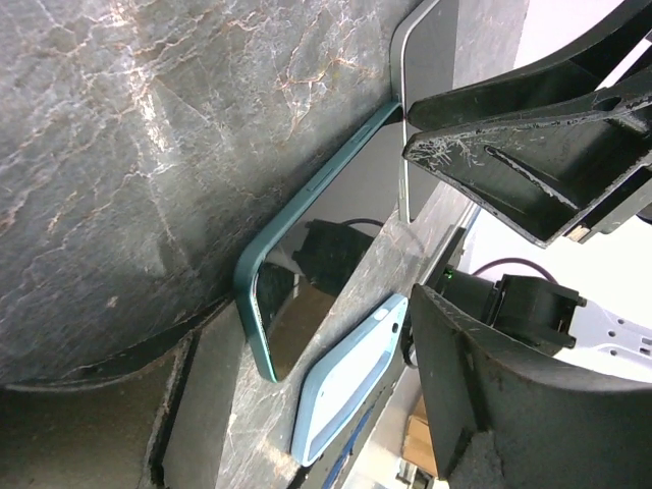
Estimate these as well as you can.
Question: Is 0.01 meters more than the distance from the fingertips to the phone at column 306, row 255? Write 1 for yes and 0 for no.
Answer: 0

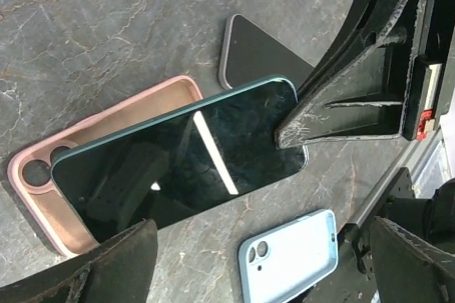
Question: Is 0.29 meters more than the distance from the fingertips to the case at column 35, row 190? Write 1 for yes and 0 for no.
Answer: 1

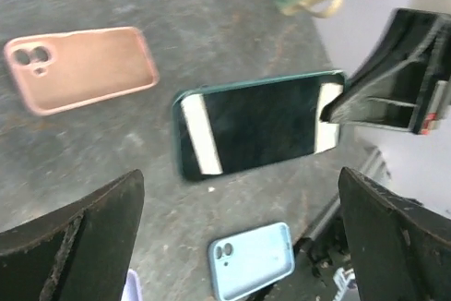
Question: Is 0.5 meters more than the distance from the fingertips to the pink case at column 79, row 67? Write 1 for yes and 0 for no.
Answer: 1

